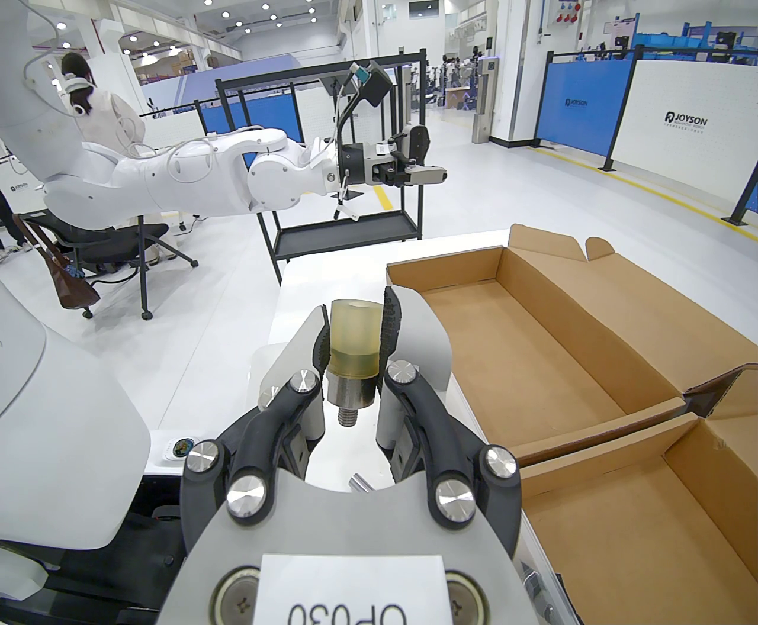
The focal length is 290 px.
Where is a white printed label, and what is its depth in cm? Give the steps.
Pixel: (301, 589)
Edge pixels: (258, 589), (446, 589)
Span in the image = 446 - 258 = 188 px
Actual span ≈ 3.2 cm
Distance from the camera = focal length × actual span / span in the image = 290 × 3.2 / 188 = 4.9 cm
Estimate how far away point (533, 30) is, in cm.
288.6
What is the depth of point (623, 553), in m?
0.221
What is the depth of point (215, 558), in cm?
5.1
